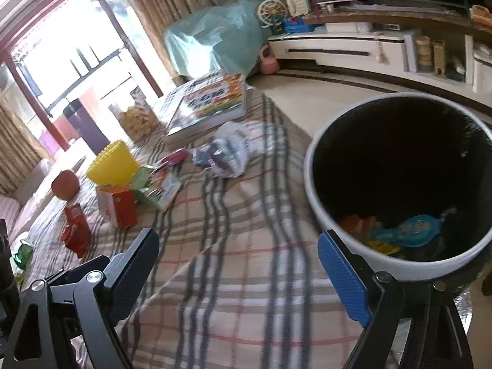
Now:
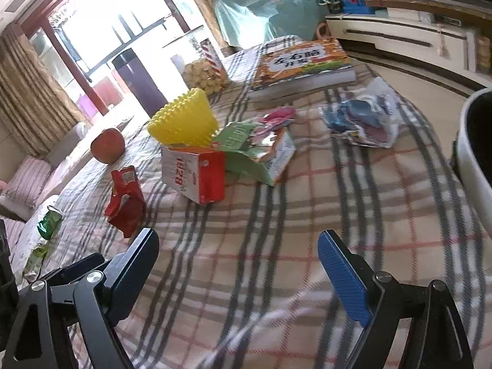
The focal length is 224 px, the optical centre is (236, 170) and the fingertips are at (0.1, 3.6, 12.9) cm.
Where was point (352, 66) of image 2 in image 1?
[241, 103]
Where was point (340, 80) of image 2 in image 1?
[230, 117]
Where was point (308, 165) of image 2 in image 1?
[185, 195]
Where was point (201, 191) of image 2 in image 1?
[118, 220]
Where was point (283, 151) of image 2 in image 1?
[171, 186]
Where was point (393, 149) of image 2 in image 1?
[242, 178]
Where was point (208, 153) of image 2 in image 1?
[120, 192]
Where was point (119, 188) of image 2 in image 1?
[70, 220]
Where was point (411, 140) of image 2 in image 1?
[258, 168]
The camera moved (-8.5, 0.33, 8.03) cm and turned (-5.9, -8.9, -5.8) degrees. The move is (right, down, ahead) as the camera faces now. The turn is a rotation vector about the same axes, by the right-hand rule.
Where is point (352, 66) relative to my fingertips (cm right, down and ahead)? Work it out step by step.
Same point in image 1: (241, 103)
Lens distortion: too large to triangulate
Estimated depth ≈ 25.0 cm
Right of the camera ≈ 15.7 cm
Down from the camera ≈ -14.1 cm
From the fingertips = (right, down, depth) - fingertips = (15.7, -14.1, 25.0) - (0.1, 3.6, 12.9) = (15.6, -17.7, 12.1) cm
Would the fingertips close on that exact spot? no
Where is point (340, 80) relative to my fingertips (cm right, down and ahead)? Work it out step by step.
Same point in image 1: (230, 117)
Lens distortion: too large to triangulate
Estimated depth ≈ 26.0 cm
Right of the camera ≈ 14.0 cm
Down from the camera ≈ -12.1 cm
From the fingertips = (right, down, depth) - fingertips = (14.0, -12.1, 26.0) - (0.1, 3.6, 12.9) = (13.9, -15.7, 13.1) cm
Would the fingertips close on that exact spot? no
